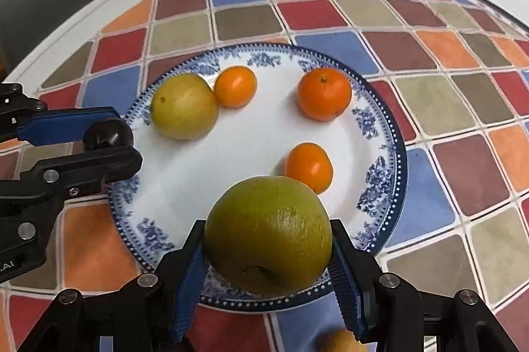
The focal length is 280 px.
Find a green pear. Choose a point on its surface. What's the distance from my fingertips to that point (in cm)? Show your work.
Where the fingertips would meet: pixel (270, 229), depth ≈ 12.9 cm
Green pear: pixel (268, 243), depth ≈ 8.9 cm
Ahead = object depth - fingertip depth = 8.9 - 12.9 = -4.0 cm
Right of the fingertips ≈ -0.1 cm
Down from the fingertips ≈ -0.6 cm
Total distance = √(ahead² + right² + down²) = √((-4.0)² + (-0.1)² + (-0.6)²) = 4.0 cm
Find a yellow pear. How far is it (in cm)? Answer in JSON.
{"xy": [183, 107], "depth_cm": 17.8}
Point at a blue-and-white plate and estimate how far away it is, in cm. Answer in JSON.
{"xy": [383, 165], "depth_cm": 18.6}
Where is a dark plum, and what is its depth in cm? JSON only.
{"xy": [109, 134], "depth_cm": 12.6}
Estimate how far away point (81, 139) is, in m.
0.137
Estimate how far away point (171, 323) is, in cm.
6.4
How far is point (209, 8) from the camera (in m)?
0.314
